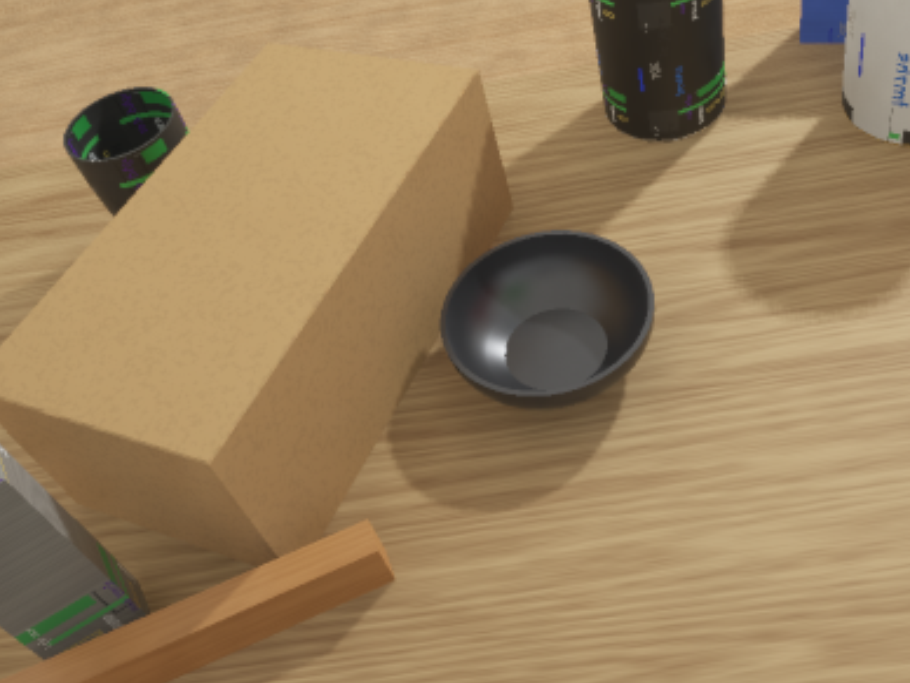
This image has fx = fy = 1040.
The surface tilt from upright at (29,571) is 0°.
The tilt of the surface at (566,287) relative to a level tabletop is 35°.
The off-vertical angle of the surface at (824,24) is 0°.
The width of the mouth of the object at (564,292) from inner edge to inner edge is 9 centimetres.
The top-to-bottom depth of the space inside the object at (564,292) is 3 centimetres.
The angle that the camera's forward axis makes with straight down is 42°.
